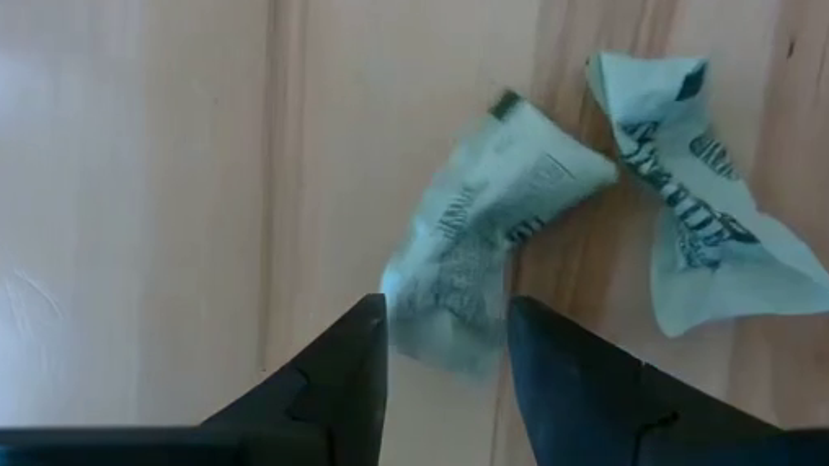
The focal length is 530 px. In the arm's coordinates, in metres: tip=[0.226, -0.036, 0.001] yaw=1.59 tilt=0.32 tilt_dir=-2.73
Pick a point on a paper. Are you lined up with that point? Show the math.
Paper: at (735, 269)
Spot straight below the gripper: (450, 318)
Error right in the image ~ 0.053 m
Error up in the image ~ 0.012 m
Image right, in the arm's axes = (cos(yaw), sin(yaw)) = (cos(1.59), sin(1.59)) = (-0.019, 1.000)
Image up, in the arm's axes = (-sin(yaw), cos(yaw)) = (-1.000, -0.019)
Move = error right * image right + error up * image up = 0.053 * (-0.019, 1.000) + 0.012 * (-1.000, -0.019) = (-0.013, 0.053) m
Target = tip + move = (0.226, -0.036) + (-0.013, 0.053) = (0.213, 0.017) m
Length of the move = sqrt((-0.013)**2 + 0.053**2) = 0.055 m
Lined up (within 0.02 m)? 0.055 >= 0.02, so no
